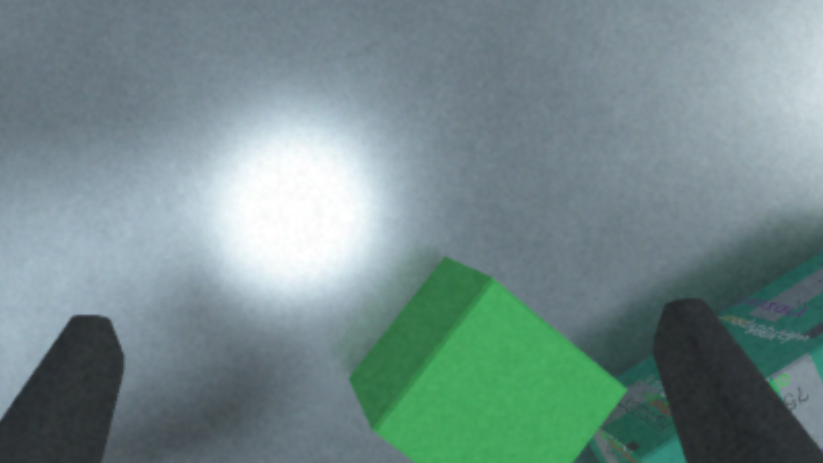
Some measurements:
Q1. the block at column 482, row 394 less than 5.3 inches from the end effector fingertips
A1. Yes.

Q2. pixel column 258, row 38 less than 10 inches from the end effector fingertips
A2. Yes.

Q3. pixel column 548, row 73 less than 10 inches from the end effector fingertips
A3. Yes.

